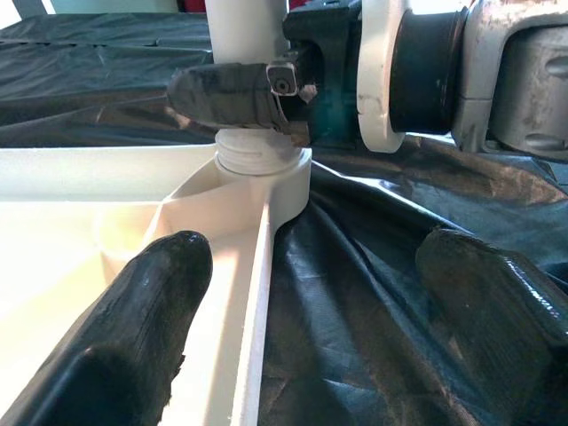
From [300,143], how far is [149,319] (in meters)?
0.10

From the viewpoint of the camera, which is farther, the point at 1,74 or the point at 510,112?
the point at 1,74

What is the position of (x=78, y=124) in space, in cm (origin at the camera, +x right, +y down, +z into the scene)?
(-16.4, -7.1, 28.1)

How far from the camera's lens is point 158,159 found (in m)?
0.21

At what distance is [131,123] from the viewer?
280 mm

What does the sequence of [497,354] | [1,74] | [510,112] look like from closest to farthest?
[497,354] < [510,112] < [1,74]

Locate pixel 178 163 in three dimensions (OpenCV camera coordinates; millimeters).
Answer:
(-64, -30, 214)

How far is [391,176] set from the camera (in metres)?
0.23

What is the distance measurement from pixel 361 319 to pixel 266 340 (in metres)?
0.04

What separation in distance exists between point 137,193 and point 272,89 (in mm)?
127

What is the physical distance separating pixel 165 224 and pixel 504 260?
144 millimetres

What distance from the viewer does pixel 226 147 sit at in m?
0.18

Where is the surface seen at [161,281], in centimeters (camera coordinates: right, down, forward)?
(-2.5, 1.3, 7.1)

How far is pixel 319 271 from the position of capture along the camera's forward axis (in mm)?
176

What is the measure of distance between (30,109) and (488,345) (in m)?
0.35

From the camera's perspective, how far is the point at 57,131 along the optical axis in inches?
10.91

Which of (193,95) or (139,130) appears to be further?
(139,130)

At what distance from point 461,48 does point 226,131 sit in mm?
108

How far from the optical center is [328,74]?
122 mm

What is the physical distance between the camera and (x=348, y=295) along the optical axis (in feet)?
0.54

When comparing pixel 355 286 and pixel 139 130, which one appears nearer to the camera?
pixel 355 286

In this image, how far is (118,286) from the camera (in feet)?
0.23

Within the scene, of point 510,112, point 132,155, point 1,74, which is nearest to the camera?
point 510,112
